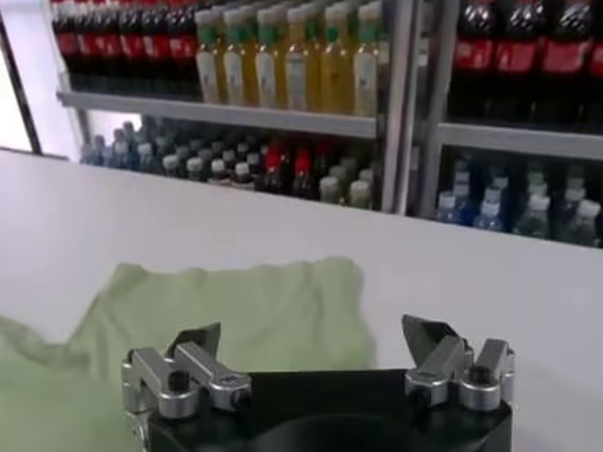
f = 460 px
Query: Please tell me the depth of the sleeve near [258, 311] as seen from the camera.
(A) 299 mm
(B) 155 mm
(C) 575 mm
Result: A
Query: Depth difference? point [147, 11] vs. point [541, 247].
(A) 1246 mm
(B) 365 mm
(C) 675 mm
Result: C
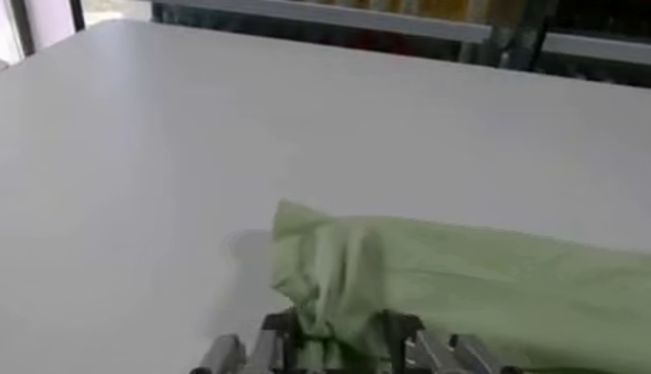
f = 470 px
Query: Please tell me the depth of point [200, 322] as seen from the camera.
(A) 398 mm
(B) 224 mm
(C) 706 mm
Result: B
